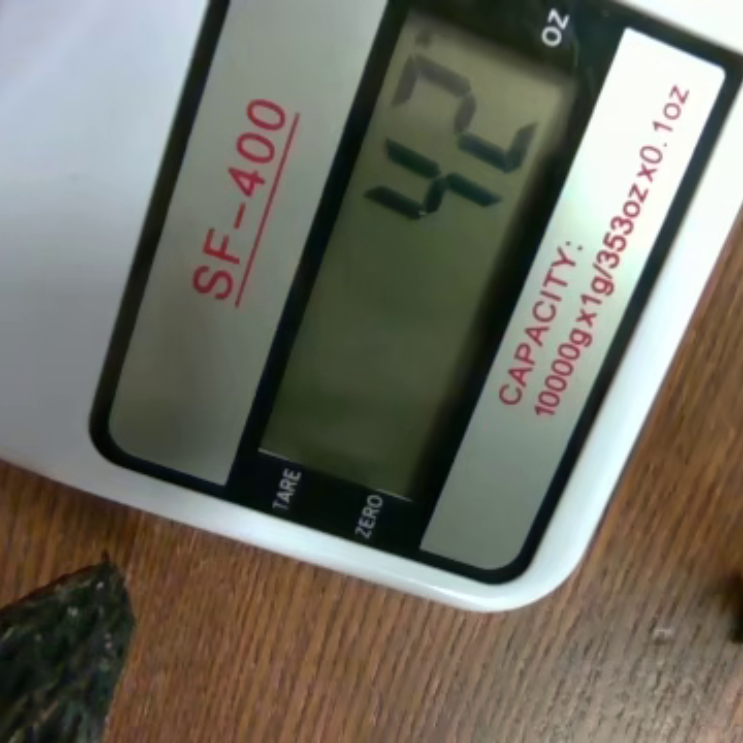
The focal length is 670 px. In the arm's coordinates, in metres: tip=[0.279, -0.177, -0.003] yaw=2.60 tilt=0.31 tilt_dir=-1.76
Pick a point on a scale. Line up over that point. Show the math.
Scale: pixel (259, 254)
Going straight down, the gripper lands at: (454, 586)
Error right in the image ≈ -0.020 m
Error up in the image ≈ 0.050 m
Image right, in the arm's axes = (cos(yaw), sin(yaw)) = (cos(2.60), sin(2.60)) = (-0.857, 0.516)
Image up, in the arm's axes = (-sin(yaw), cos(yaw)) = (-0.516, -0.857)
Move = error right * image right + error up * image up = -0.020 * (-0.857, 0.516) + 0.050 * (-0.516, -0.857) = (-0.009, -0.053) m
Goal = tip + move = (0.279, -0.177) + (-0.009, -0.053) = (0.270, -0.230) m
Distance to move = sqrt((-0.009)^2 + (-0.053)^2) = 0.054 m
Already lined up (within 0.02 m)? 0.054 >= 0.02, so no
